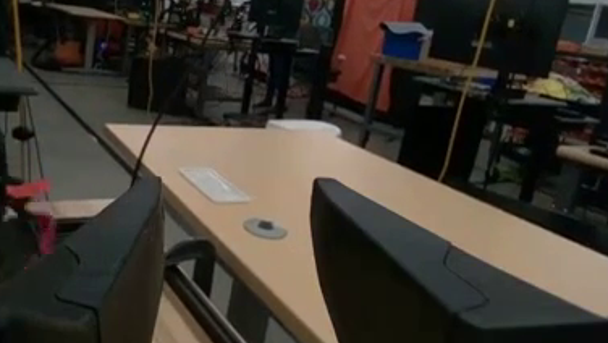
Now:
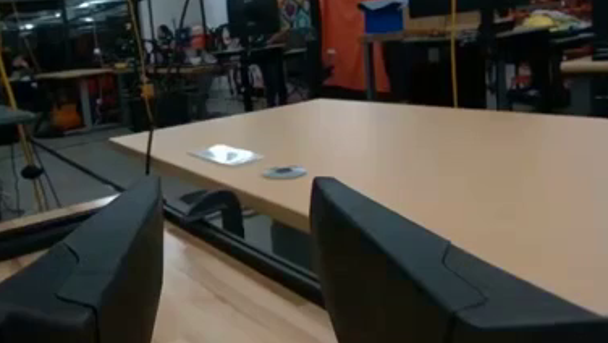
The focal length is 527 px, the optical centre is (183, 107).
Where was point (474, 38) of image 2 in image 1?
[485, 94]
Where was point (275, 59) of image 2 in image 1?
[286, 53]
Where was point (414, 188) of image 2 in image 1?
hidden
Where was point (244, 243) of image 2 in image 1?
[207, 305]
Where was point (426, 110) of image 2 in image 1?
[416, 179]
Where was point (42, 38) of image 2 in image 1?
out of view
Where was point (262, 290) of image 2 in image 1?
out of view
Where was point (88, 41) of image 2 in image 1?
out of view
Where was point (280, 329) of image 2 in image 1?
out of view
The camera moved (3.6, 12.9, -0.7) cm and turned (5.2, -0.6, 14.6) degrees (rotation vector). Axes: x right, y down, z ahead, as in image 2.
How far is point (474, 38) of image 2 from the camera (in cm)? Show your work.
Match in image 1: (485, 94)
Lens distortion: small
With the camera's turn undone = (485, 94) rotated by (-5.2, 0.6, -14.6) degrees = (484, 65)
Disparity in y = 65 - 38 = 27 px
Pixels from centre = 65 - 107 = -42 px
Depth = (focal length * move down - pixels from centre * move ahead) / disparity = (527 * 12.9 - (-42) * (-0.7)) / 27 = (6798.3 - 29.4) / 27 = 6768.9 / 27 = 250.7 cm
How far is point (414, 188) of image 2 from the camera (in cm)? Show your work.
Match in image 1: hidden, so can't triangulate
Depth by eye ≈ 71.4 cm
